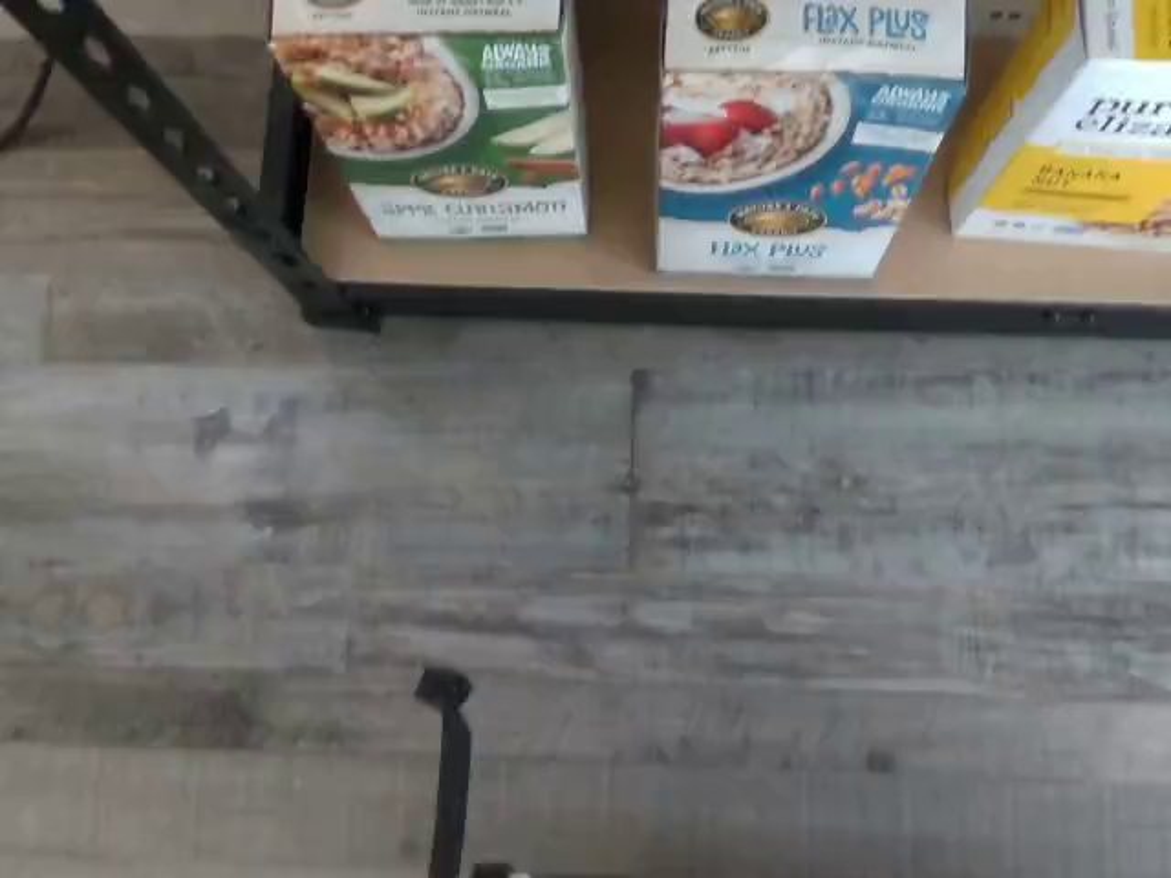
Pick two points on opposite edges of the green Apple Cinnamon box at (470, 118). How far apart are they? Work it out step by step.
Real size ≈ 12.5 cm
Edge pixels: (313, 118), (580, 118)
Size in pixels = 580 − 313 = 267 px
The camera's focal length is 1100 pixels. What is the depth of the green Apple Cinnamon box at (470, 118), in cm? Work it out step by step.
Distance = focal length × real size ÷ size in pixels = 1100 × 12.5 ÷ 267 = 51.5 cm
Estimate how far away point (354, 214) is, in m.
0.67
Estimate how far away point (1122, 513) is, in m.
0.69
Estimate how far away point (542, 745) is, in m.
0.69
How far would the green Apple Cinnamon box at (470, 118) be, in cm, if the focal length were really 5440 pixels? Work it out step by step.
Distance = focal length × real size ÷ size in pixels = 5440 × 12.5 ÷ 267 = 254.7 cm
